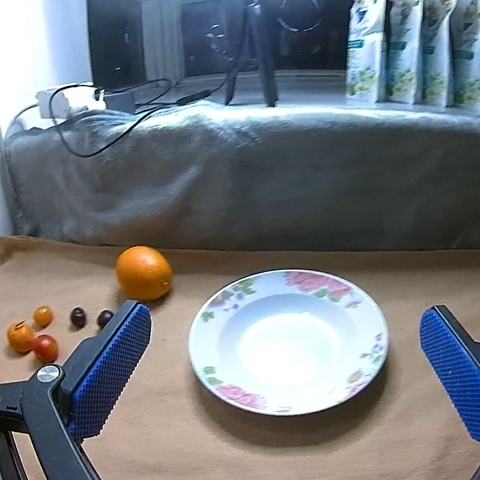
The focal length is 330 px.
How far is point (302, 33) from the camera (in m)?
1.023
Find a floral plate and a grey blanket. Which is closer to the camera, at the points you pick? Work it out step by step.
Floral plate: pixel (222, 328), depth ≈ 30.8 cm
Grey blanket: pixel (281, 181), depth ≈ 37.8 cm
Depths: 30.8 < 37.8
Closer: floral plate
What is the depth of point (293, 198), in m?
0.387
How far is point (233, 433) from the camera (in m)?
0.217
